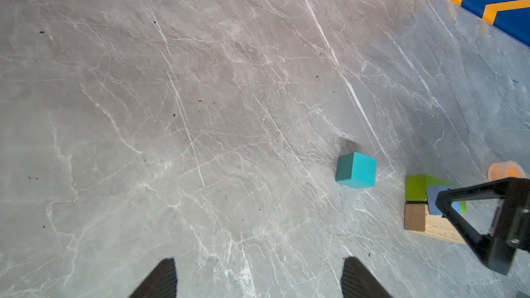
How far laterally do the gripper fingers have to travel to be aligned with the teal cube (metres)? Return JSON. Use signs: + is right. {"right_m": 0.105}
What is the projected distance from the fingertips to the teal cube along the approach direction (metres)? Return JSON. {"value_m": 0.163}
